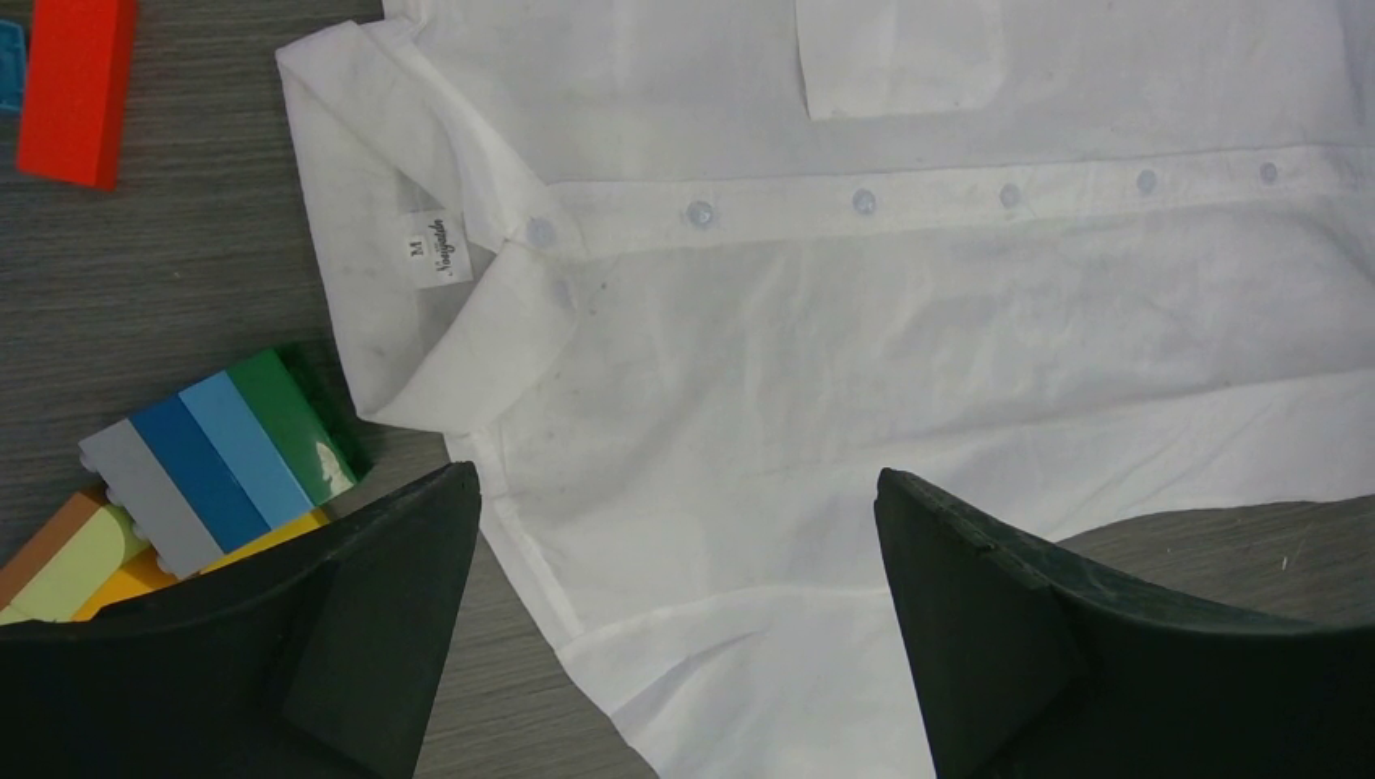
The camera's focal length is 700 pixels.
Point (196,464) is 3.1 centimetres above the tabletop.
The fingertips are 19.0 centimetres off the tabletop.
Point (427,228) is 0.0 centimetres above the tabletop.
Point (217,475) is 3.1 centimetres above the tabletop.
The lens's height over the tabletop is 33.2 centimetres.
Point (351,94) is 1.7 centimetres above the tabletop.
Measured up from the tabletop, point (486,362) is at 2.1 centimetres.
